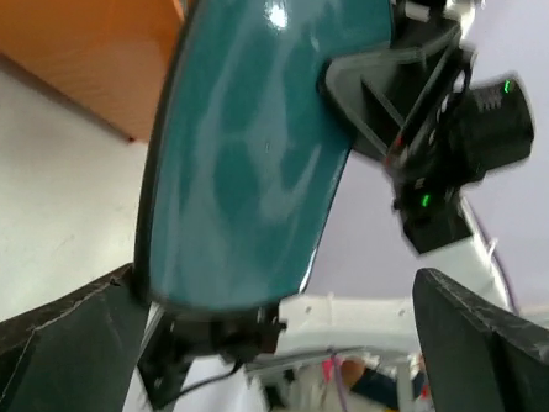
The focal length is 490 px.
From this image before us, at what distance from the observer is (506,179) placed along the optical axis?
2.723 ft

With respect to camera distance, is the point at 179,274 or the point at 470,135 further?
the point at 470,135

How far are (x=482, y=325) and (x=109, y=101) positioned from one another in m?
0.45

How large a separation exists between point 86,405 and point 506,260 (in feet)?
3.04

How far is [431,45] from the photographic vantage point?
0.938 feet

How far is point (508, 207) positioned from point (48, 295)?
29.82 inches

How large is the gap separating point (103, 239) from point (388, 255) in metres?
0.55

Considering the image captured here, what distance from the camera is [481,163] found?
38.3 centimetres

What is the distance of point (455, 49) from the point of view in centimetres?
30.4

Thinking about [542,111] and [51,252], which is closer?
[51,252]

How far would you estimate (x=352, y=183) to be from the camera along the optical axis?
0.84m

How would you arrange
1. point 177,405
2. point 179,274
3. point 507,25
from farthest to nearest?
point 507,25 > point 177,405 > point 179,274

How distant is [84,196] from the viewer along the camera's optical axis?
49.4cm

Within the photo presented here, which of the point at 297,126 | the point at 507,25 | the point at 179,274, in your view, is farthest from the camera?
the point at 507,25

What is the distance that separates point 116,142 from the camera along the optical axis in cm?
58.2

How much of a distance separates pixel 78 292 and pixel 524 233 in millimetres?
907

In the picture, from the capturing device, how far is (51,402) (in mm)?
94

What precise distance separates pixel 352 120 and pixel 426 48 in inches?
2.88

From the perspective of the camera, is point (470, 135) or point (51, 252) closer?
point (470, 135)

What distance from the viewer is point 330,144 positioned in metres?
0.24

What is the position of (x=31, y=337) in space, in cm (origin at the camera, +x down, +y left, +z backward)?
(2.4, 4.5, -9.0)

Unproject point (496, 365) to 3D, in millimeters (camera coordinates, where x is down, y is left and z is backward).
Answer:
(29, -40, -83)

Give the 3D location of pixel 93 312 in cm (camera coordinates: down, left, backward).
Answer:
(2.4, 4.1, -11.2)
